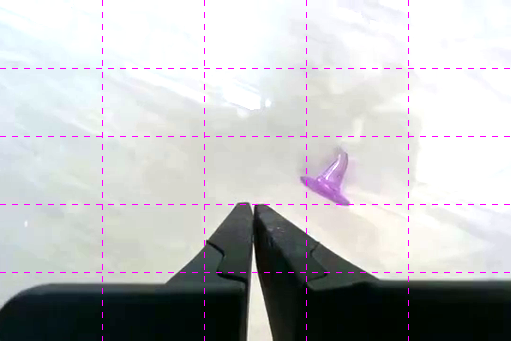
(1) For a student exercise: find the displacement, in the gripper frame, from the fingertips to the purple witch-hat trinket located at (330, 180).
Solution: Head 3.5 centimeters to the right, 0.3 centimeters up and 3.1 centimeters forward.
